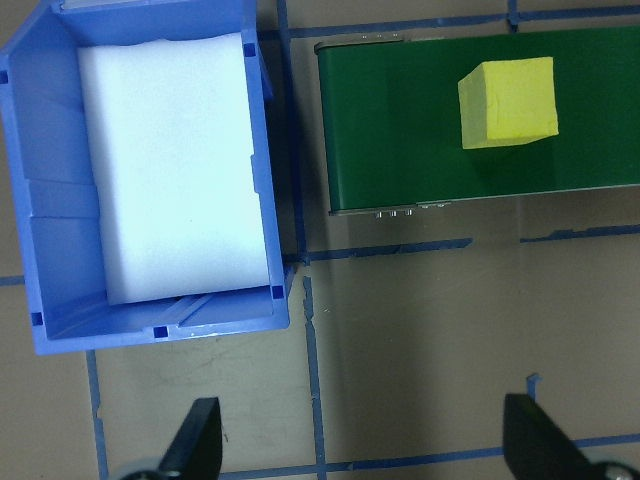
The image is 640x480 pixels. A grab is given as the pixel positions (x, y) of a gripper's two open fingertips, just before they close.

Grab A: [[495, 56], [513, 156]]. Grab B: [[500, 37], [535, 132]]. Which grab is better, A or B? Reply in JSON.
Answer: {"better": "A", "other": "finger_hits_object"}

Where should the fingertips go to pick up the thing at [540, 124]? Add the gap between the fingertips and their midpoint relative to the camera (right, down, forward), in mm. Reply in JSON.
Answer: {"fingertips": [[477, 60], [532, 151]], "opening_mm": 90, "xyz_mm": [153, -113, 391]}

